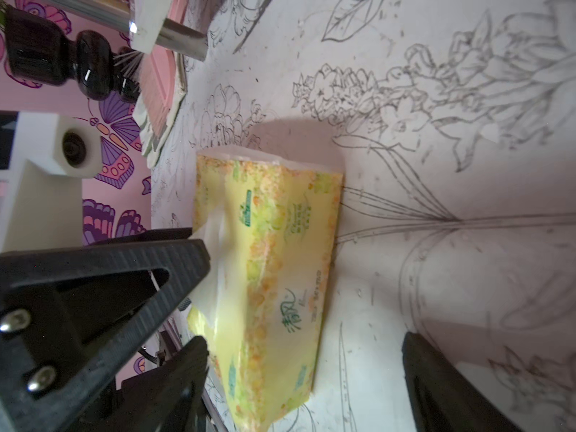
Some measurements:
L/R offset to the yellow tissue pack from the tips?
Left: 1.2 centimeters
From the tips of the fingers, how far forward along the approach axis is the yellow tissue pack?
About 2.7 centimeters
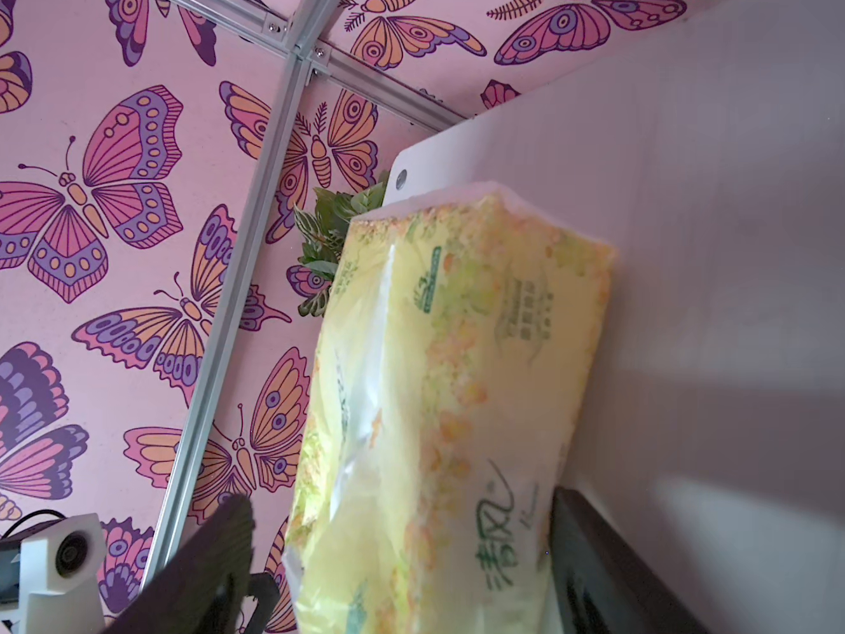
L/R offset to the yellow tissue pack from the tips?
Right: 1.5 centimeters
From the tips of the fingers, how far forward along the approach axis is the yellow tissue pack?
About 2.3 centimeters
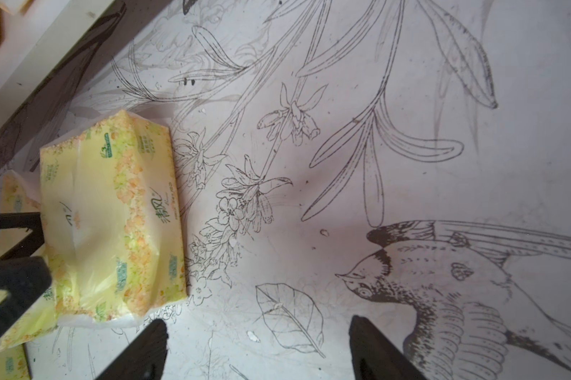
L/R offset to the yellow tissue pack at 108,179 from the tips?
Left: 9.9 centimeters
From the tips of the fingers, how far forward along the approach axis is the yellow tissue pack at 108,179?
About 8.1 centimeters
